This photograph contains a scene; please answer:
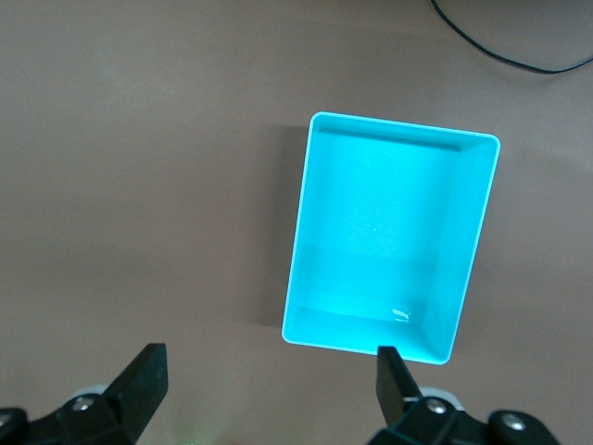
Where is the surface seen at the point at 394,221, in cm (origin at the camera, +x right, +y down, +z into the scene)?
(15.2, -0.5, 57.1)

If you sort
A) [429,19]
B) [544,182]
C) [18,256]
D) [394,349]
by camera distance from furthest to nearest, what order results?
[18,256]
[544,182]
[429,19]
[394,349]

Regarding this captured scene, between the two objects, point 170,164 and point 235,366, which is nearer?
point 170,164

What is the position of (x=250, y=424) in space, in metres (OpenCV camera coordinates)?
(-0.089, 0.368, 0.655)

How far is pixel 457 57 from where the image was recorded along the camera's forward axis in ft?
1.716

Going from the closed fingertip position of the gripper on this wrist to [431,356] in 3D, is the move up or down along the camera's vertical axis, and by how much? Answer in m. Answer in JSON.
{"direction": "down", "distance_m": 0.131}

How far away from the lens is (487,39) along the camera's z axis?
51.6cm

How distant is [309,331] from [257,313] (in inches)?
4.73

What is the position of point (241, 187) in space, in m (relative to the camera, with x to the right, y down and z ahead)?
(-0.092, -0.058, 0.574)

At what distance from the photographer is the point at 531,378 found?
0.608m

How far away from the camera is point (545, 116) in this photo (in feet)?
1.742

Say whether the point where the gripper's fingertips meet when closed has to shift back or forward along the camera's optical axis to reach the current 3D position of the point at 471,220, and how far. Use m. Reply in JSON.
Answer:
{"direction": "forward", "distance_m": 0.332}

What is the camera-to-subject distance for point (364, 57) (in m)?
0.529

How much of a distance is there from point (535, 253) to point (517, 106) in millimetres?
233

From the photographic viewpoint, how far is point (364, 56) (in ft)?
1.735

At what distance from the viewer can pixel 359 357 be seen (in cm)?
61.8

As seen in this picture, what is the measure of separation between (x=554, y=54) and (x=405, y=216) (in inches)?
12.34

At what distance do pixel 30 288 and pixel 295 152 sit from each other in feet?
1.720

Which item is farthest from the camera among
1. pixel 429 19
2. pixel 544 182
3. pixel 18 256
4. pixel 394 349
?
pixel 18 256

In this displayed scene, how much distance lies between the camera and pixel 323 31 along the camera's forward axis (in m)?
0.526

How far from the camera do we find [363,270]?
588mm

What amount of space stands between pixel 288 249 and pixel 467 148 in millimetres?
313

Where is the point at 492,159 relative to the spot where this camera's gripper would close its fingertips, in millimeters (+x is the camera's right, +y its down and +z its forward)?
(255, -141, 286)

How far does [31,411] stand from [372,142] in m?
0.791

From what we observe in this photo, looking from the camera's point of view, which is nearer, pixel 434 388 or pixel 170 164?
pixel 170 164

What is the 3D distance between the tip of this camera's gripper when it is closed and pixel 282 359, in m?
0.495

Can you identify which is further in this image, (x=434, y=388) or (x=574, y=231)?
(x=434, y=388)
